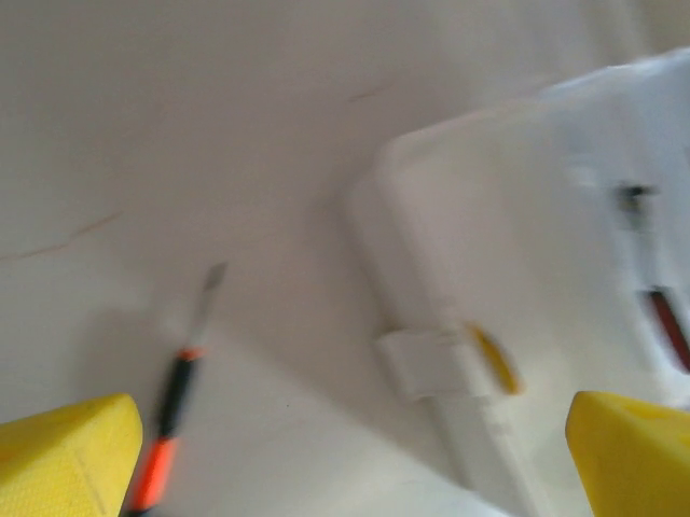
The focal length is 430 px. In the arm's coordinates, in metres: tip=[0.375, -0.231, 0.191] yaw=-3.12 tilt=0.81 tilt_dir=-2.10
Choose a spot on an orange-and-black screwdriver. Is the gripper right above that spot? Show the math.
Orange-and-black screwdriver: pixel (149, 490)
Spot straight below the gripper: (210, 379)
Offset right in the picture ~ -0.028 m
Offset up in the picture ~ -0.052 m
Picture right, in the arm's axes = (cos(yaw), sin(yaw)) = (cos(-3.12), sin(-3.12)) = (-1.000, -0.022)
Picture up, in the arm's axes = (-sin(yaw), cos(yaw)) = (0.022, -1.000)
Move = offset right * picture right + offset up * picture up = -0.028 * (-1.000, -0.022) + (-0.052) * (0.022, -1.000) = (0.027, 0.053) m
Target = tip + move = (0.375, -0.231) + (0.027, 0.053) = (0.402, -0.178) m
Length of the move = sqrt(0.027**2 + 0.053**2) = 0.059 m
Lined up (within 0.02 m)? 0.059 >= 0.02, so no
